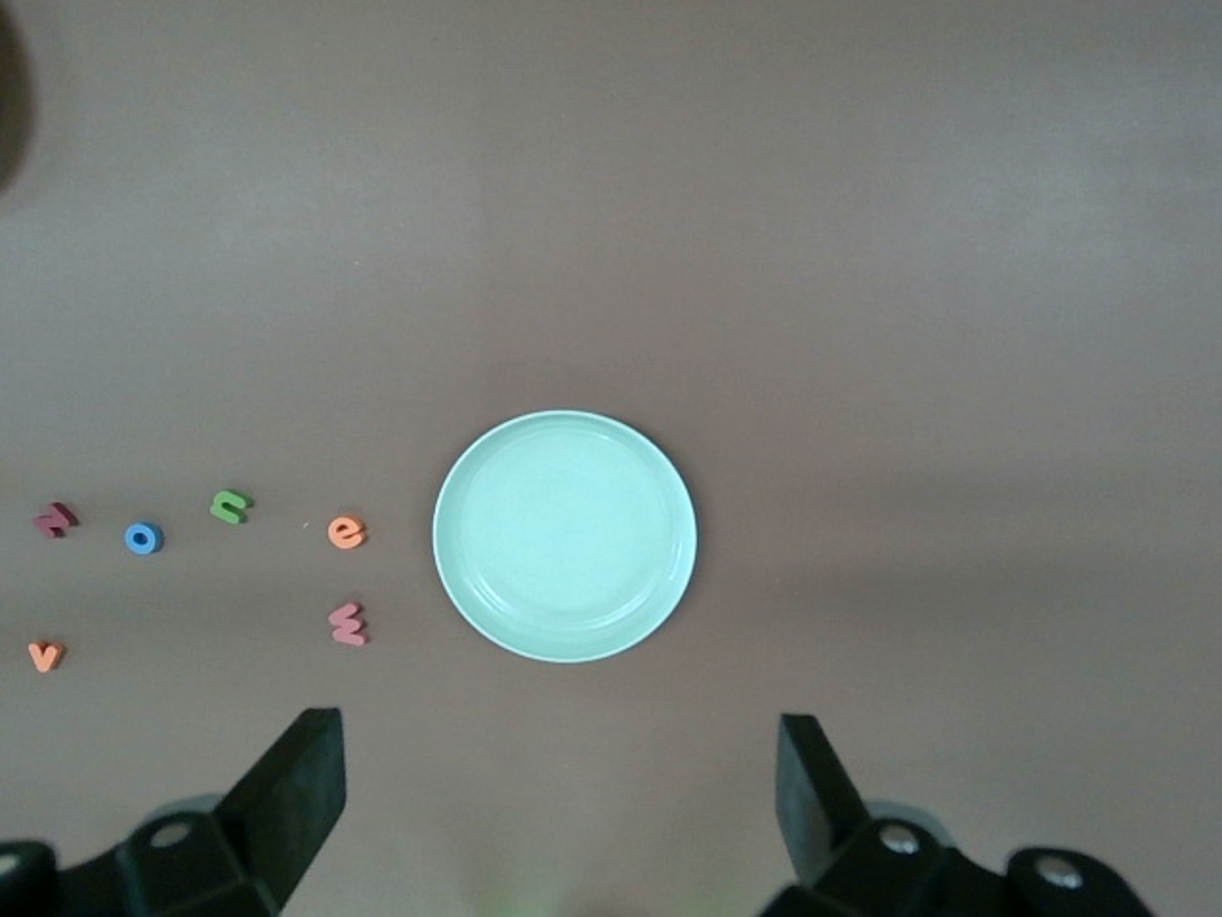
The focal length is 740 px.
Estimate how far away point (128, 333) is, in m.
0.555
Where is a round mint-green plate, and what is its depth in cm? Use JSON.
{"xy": [566, 516], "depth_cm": 57.4}
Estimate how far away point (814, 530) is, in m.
0.575
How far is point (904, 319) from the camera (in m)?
0.541
